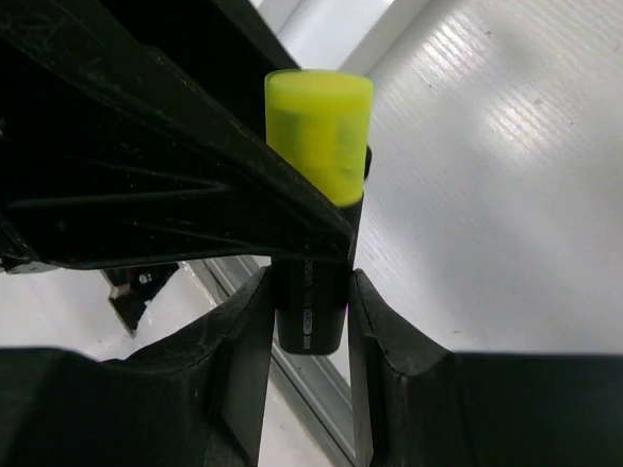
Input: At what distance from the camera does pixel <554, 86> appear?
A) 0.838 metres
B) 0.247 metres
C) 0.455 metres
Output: B
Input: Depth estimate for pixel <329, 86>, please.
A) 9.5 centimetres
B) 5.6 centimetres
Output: A
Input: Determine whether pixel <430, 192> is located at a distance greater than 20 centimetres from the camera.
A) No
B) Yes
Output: B
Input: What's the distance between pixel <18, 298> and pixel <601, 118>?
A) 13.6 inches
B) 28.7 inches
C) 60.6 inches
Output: B
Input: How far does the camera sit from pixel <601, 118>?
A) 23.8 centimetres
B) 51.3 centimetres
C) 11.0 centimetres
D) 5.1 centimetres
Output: A
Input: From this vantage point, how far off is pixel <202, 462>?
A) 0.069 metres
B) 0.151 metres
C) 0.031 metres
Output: A
